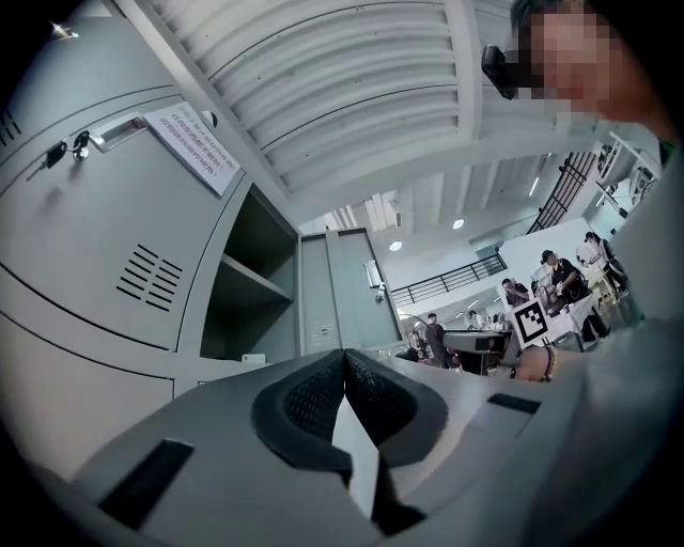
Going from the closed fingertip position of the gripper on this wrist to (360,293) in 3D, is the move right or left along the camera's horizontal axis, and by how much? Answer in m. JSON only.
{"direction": "right", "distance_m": 0.049}

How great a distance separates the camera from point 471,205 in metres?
4.801

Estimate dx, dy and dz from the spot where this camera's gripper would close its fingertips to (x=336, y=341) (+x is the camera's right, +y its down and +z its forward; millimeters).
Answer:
(-19, 118, 274)

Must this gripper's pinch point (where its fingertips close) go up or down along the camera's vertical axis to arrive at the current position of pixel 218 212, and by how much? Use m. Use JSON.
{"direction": "up", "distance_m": 0.164}

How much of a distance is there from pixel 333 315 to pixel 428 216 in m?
5.922

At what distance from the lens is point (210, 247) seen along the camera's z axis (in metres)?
0.215

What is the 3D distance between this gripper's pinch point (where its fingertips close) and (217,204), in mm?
326

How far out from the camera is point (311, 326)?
411mm

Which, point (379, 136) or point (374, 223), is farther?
point (374, 223)

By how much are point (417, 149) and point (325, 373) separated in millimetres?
1740

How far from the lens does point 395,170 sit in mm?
1213

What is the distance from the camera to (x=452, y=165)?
1.173m

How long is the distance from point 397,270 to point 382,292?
645.2 centimetres

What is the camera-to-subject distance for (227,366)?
17.9cm

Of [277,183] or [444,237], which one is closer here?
[277,183]

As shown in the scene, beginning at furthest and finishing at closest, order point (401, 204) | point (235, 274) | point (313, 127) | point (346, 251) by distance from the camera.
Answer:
point (401, 204) → point (313, 127) → point (346, 251) → point (235, 274)

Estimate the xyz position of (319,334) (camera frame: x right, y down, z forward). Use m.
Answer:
(-0.055, 0.160, 0.396)

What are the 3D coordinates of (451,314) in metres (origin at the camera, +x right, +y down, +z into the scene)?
(4.061, 1.550, 5.154)

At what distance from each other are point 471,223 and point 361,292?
24.104ft

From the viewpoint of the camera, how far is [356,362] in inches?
3.68

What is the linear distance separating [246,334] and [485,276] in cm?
777.0

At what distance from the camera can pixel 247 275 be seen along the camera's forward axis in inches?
13.62

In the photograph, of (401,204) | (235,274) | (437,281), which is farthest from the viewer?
(437,281)

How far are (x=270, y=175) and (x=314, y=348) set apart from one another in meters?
1.396

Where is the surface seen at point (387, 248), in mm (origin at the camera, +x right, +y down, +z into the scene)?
(1874, -966, 6299)

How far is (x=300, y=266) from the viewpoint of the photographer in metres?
0.506

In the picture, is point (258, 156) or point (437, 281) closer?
point (258, 156)
